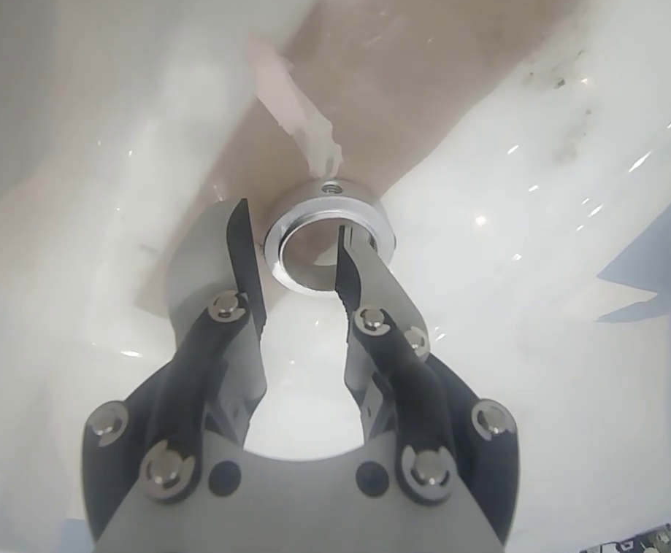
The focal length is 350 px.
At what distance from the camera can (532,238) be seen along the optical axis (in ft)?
0.54

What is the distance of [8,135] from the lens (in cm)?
10.4

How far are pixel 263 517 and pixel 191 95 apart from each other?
0.12m

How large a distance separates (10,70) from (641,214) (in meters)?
0.25

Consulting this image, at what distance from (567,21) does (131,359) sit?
0.25 m

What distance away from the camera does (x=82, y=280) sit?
15.5 centimetres

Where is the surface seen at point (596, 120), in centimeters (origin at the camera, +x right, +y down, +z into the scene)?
(9.7, -5.7, 12.8)

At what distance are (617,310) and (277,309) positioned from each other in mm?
186

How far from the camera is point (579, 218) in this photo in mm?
158

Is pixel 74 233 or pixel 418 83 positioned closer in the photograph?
pixel 418 83

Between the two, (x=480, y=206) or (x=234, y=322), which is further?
(x=480, y=206)

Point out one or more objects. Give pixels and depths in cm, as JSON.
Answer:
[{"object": "thin white strip", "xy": [289, 99], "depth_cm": 11.1}]

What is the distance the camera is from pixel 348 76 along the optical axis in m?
0.11

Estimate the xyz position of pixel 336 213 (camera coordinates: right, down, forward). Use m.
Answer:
(0.001, -0.023, 0.128)

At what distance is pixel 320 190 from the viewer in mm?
129

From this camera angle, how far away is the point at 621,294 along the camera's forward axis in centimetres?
19.4

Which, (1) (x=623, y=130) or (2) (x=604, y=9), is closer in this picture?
(2) (x=604, y=9)

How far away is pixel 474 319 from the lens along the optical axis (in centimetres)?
19.9
